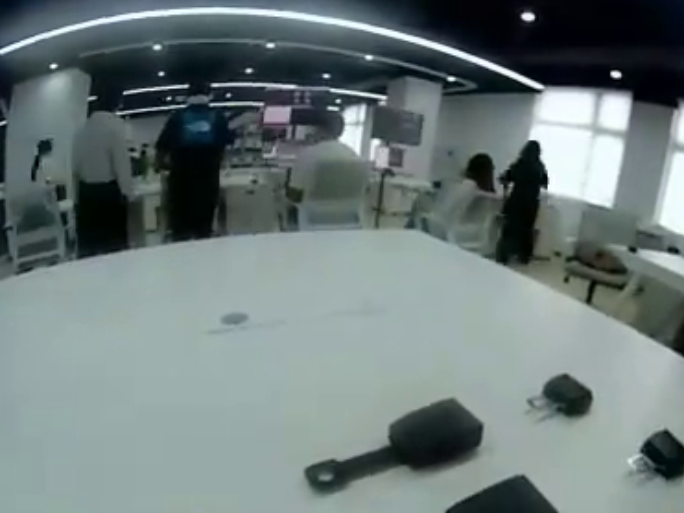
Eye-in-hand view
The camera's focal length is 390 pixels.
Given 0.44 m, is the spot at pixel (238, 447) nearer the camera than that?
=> Yep
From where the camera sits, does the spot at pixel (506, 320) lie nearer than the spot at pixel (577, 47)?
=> Yep
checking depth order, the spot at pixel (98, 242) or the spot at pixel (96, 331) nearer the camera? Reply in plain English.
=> The spot at pixel (96, 331).
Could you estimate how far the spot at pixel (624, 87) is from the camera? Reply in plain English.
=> Around 4.00 m.
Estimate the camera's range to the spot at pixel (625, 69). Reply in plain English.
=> Close to 3.68 m.
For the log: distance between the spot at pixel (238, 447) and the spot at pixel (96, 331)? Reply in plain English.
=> The distance is about 0.36 m.
